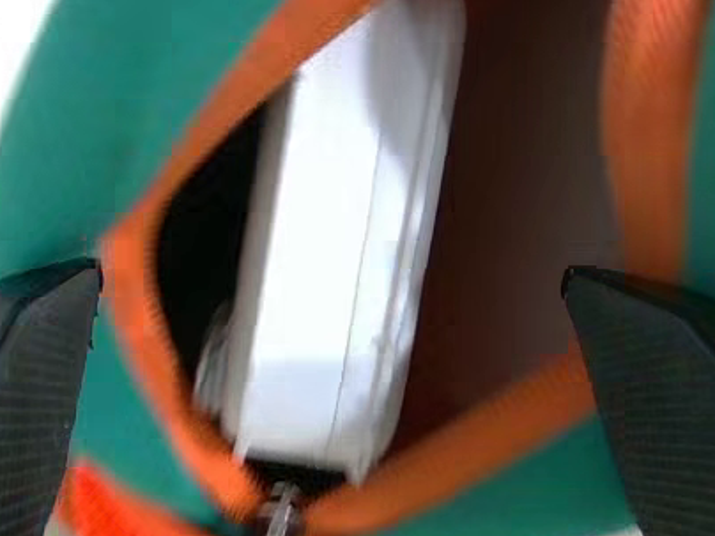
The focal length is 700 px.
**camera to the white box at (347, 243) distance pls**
11.1 centimeters

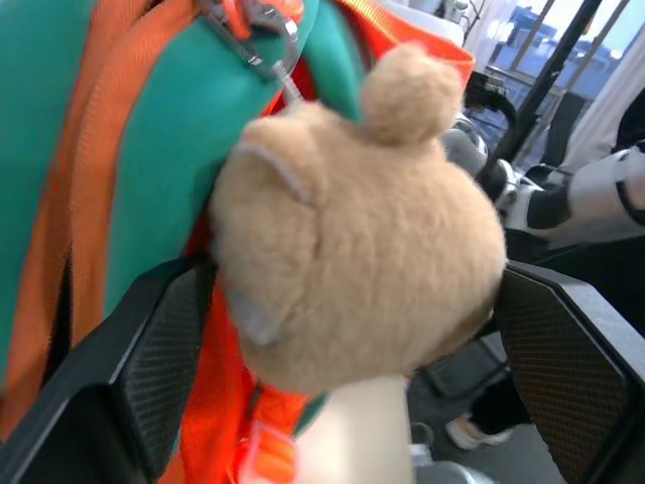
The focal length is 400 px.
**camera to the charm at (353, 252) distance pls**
8.0 centimeters

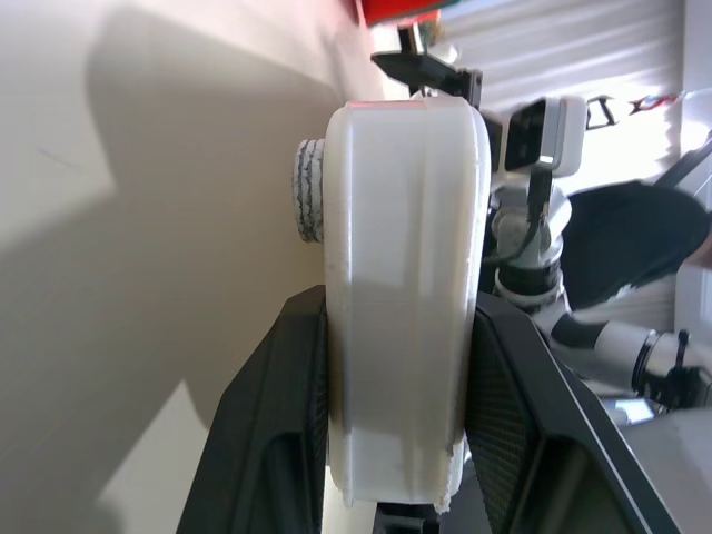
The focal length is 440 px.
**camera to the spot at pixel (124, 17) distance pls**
8.7 centimeters

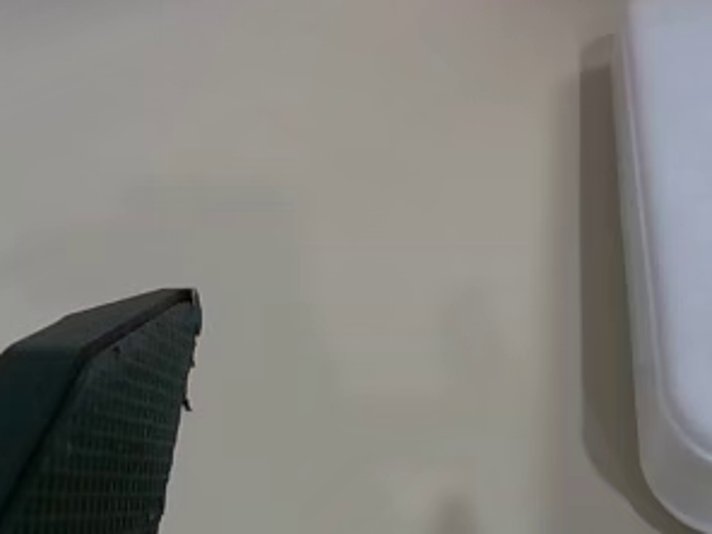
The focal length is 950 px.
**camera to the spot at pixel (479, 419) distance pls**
20.4 centimeters

